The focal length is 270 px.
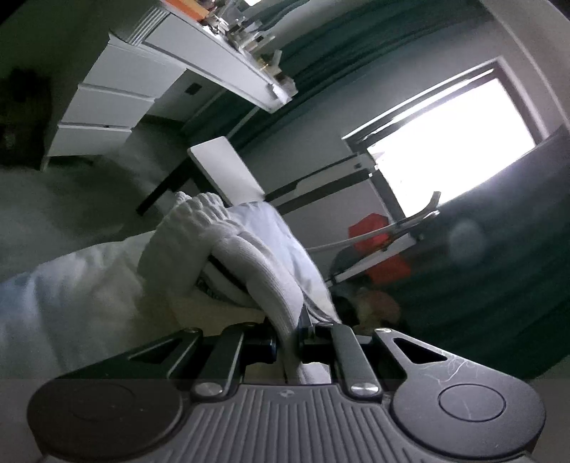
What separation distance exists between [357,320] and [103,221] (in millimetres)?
1289

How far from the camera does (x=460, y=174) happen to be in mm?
1437

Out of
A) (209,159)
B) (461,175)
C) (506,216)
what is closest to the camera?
(209,159)

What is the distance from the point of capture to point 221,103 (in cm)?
157.4

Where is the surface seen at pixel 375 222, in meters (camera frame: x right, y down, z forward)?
(0.431, -0.128, 1.297)

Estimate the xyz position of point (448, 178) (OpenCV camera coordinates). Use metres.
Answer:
(1.049, -0.455, 1.501)

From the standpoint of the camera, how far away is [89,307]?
0.663 ft

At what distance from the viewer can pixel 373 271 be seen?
4.162 feet

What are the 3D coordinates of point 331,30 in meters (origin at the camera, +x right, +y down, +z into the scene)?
(0.275, -1.483, 1.346)

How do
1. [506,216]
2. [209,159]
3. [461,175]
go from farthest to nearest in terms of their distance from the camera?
1. [461,175]
2. [506,216]
3. [209,159]

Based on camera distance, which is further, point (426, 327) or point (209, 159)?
point (426, 327)

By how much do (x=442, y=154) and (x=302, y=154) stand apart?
959 millimetres

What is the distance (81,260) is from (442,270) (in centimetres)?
166.6

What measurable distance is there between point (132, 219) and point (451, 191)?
5.655 ft

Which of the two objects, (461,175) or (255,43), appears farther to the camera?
(461,175)

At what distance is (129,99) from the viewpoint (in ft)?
2.323

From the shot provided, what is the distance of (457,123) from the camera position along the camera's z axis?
4.612 ft

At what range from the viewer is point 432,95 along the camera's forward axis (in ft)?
4.593

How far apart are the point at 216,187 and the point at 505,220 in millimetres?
1613

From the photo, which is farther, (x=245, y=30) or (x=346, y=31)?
(x=346, y=31)

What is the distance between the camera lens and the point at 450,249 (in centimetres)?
138.3

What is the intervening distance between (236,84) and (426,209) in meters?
1.015

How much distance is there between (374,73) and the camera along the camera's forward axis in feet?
4.665
